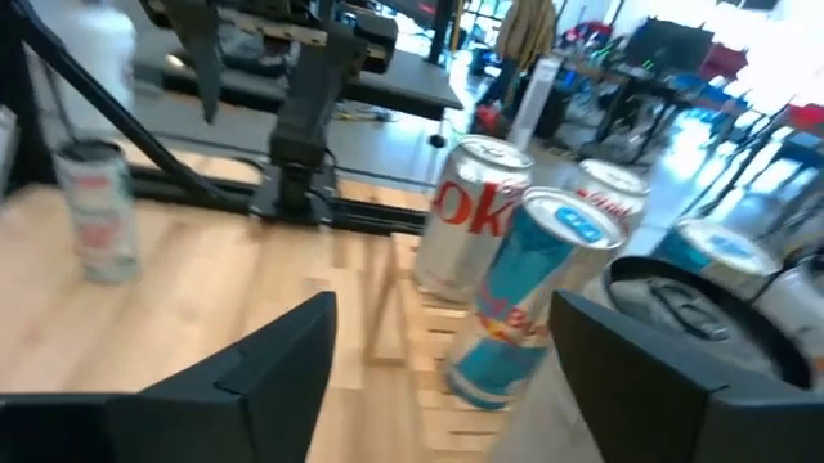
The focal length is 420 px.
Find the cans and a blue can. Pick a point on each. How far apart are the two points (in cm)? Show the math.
Cans: pixel (506, 337), depth: about 22.6 cm
Blue can: pixel (528, 290), depth: about 20.9 cm
Gap in the image plane: about 2.9 cm
Depth gap = 22.6 - 20.9 = 1.7 cm
Straight-line distance = sqrt(gap in the image plane^2 + depth gap^2) = sqrt(2.9^2 + 1.7^2) = 3.4 cm
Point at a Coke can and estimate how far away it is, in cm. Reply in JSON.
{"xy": [466, 219], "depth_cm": 29.7}
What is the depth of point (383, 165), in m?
3.083
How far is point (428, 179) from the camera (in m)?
3.064
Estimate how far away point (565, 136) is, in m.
4.173
